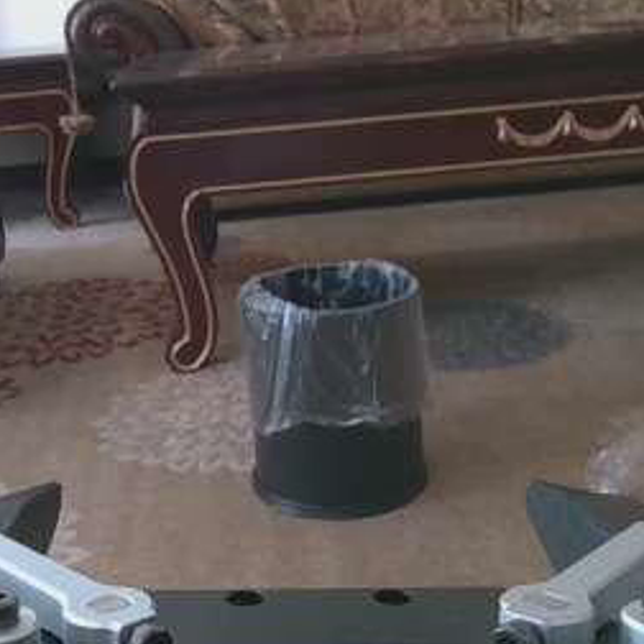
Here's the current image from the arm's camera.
The black bin at (333,333) less wide than 3.5 inches?
A. No
B. Yes
Answer: A
Along the viewing direction, how far away is the black bin at (333,333)?
A. 104 inches
B. 29 inches
C. 45 inches
D. 68 inches
Answer: C
How long is the black bin at (333,333), measured along its longest visible side?
A. 25 inches
B. 13 inches
C. 49 inches
Answer: B
